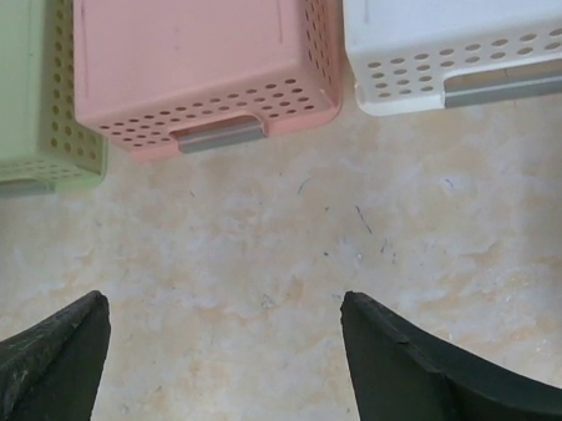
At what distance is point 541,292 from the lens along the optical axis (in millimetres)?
333

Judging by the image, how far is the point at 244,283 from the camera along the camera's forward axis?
0.403m

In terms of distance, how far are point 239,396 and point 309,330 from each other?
0.082 metres

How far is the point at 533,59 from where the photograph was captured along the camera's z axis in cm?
32.0

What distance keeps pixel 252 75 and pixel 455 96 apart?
0.145 meters

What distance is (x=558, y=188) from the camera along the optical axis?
1.112 ft

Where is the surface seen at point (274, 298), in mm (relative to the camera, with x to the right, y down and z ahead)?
(-6, 71, 393)

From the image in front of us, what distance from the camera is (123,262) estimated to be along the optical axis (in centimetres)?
44.7

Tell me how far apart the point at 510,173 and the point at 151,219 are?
0.965 feet

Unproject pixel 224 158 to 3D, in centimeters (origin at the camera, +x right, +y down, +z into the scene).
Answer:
(-4.9, -4.5, 42.6)

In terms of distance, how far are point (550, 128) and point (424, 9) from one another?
0.410 feet

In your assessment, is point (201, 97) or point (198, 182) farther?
point (198, 182)

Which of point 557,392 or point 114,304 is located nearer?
point 557,392

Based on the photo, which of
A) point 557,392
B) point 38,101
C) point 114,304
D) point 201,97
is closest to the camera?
point 557,392

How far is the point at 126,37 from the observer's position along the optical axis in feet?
1.226

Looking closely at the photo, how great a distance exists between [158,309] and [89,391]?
31.4cm

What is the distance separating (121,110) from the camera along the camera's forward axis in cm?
37.1

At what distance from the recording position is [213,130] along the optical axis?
40.9cm

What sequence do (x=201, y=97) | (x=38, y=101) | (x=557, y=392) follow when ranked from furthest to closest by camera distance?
(x=38, y=101) > (x=201, y=97) > (x=557, y=392)

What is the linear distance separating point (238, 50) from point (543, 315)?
271mm

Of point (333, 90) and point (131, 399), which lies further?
point (131, 399)

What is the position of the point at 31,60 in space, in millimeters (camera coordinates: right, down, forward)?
(-214, -129, 407)

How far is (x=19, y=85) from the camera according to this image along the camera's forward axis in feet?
1.343
